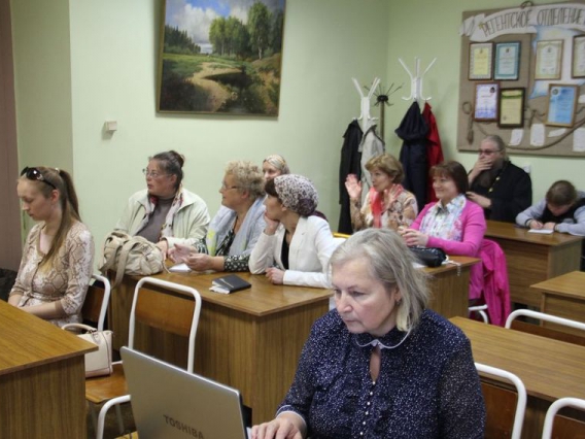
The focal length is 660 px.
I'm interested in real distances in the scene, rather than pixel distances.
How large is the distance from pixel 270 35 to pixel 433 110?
1837 mm

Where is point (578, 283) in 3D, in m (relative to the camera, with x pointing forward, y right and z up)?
(3.16, 1.37, -0.31)

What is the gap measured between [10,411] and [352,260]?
112 cm

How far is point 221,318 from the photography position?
279 centimetres

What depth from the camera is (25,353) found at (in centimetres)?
196

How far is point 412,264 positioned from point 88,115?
3118 mm

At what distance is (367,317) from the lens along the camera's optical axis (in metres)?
1.49

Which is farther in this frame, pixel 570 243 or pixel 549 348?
pixel 570 243

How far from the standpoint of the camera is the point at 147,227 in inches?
148

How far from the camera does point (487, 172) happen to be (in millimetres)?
5179

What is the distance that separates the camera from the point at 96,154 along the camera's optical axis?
4.20m

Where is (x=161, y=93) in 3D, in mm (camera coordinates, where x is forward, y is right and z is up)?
(4488, -897, 862)

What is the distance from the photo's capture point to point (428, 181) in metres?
5.83

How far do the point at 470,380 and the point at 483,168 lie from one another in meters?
3.93

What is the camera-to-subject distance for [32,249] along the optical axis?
2954 mm

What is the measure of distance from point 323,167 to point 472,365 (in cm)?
450

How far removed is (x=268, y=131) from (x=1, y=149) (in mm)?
1992

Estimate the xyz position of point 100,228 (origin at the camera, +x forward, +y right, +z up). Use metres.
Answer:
(4.30, -1.26, -0.06)

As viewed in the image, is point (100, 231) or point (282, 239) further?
point (100, 231)

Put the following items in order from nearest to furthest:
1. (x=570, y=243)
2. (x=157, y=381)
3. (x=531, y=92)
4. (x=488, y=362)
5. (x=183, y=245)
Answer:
1. (x=157, y=381)
2. (x=488, y=362)
3. (x=183, y=245)
4. (x=570, y=243)
5. (x=531, y=92)

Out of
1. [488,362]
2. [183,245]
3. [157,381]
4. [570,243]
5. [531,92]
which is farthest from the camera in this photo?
[531,92]

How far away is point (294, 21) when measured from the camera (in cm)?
538

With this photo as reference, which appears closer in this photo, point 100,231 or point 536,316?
point 536,316
